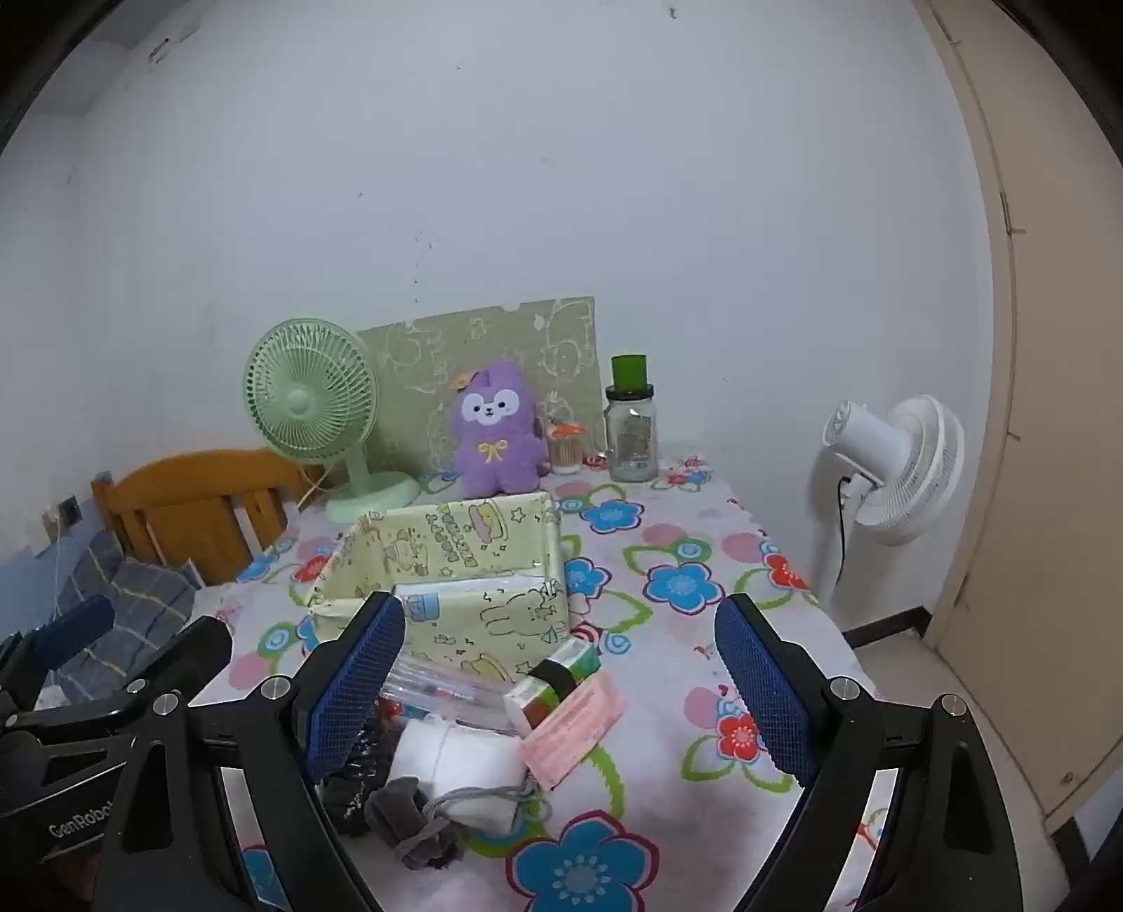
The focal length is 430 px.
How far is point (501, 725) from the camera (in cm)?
26.7
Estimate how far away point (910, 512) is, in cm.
52.7
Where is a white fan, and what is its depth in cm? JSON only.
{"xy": [906, 457], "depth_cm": 56.8}
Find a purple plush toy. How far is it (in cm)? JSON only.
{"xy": [500, 454], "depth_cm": 63.6}
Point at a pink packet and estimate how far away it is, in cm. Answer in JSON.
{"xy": [590, 711], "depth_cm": 25.9}
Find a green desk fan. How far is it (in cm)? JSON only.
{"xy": [309, 387], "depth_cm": 49.7}
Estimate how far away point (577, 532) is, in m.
0.529
